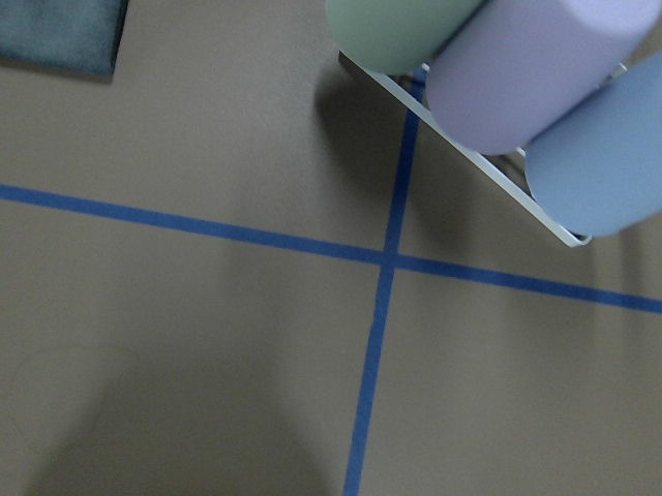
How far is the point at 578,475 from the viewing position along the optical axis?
321mm

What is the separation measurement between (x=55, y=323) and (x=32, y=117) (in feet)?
0.468

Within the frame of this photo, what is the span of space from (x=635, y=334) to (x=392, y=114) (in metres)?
0.232

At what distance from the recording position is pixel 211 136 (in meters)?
0.334

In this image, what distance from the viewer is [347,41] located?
280mm

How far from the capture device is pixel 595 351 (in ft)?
1.089

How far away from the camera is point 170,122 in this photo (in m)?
0.333

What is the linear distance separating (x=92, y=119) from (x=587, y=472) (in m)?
0.415

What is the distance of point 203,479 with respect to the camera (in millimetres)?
306

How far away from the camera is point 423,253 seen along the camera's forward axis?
0.333m

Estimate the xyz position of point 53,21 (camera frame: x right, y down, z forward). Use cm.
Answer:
(-19.3, -15.6, 32.9)

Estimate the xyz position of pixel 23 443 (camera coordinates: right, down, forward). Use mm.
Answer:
(-196, 125, 301)

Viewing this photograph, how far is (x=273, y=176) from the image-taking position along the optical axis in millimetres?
333

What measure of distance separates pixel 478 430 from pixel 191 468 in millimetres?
189

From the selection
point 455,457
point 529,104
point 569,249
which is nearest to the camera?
point 529,104

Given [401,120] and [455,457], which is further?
[401,120]

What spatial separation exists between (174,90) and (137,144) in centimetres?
4.6

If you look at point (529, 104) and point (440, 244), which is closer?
point (529, 104)

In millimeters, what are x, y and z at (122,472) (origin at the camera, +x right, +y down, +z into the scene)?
(-133, 144, 303)

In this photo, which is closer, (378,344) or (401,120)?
(378,344)

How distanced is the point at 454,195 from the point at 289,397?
0.180 meters

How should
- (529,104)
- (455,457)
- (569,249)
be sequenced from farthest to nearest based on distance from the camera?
(569,249)
(455,457)
(529,104)

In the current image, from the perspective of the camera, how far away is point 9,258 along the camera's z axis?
31.5 cm
